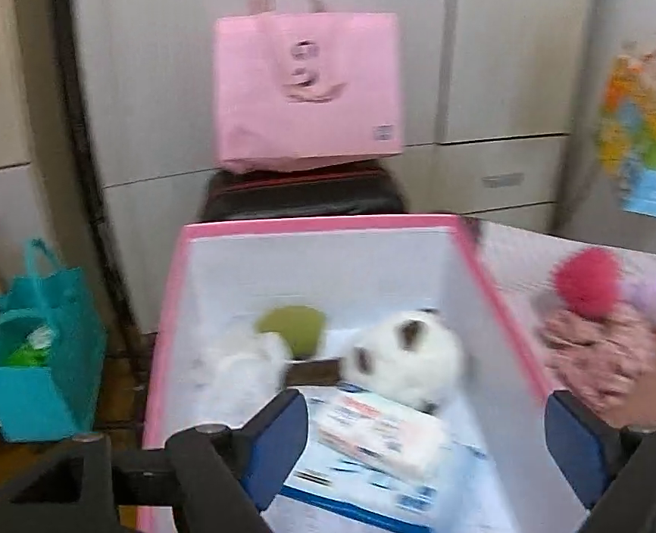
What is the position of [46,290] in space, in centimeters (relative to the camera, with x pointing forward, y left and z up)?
(103.3, 56.8, -4.6)

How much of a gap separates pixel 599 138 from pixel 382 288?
794mm

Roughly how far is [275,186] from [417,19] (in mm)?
426

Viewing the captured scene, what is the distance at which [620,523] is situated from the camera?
63 mm

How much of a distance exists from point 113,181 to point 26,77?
309 mm

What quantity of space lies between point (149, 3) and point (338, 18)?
0.33 metres

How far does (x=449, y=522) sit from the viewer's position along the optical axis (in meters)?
0.31

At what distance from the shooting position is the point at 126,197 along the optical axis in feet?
3.51

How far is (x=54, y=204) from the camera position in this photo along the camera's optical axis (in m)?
1.18

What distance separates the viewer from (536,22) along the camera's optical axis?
106.3 centimetres

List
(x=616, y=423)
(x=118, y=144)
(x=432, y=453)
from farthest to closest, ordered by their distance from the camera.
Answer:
(x=118, y=144) → (x=616, y=423) → (x=432, y=453)

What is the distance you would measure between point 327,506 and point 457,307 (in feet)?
0.58

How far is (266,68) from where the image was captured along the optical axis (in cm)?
90.5

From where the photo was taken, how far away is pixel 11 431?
911mm

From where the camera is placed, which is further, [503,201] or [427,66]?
[503,201]

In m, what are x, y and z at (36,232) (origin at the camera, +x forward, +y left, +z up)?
(1.174, 0.674, 0.077)

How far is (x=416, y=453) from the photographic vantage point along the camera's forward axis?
324 millimetres

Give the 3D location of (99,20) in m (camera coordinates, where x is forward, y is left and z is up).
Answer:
(0.869, 0.415, 0.422)

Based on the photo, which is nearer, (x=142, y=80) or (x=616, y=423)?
(x=616, y=423)

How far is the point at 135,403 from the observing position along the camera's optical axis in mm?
1078

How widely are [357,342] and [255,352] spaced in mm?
72

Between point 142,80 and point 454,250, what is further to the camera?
point 142,80

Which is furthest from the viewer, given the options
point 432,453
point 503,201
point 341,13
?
point 503,201
